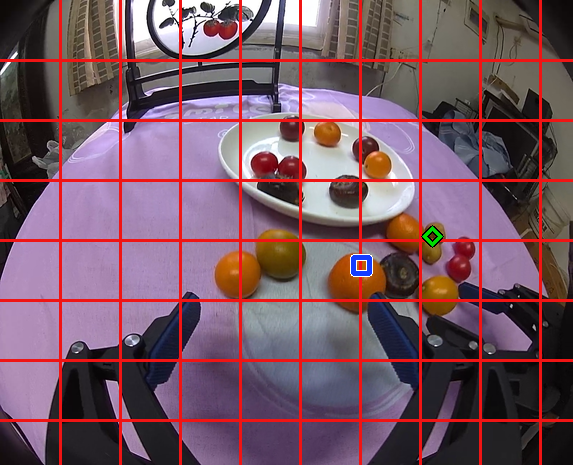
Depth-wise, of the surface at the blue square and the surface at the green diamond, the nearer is the surface at the blue square.
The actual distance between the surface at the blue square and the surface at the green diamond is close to 13.5 centimeters.
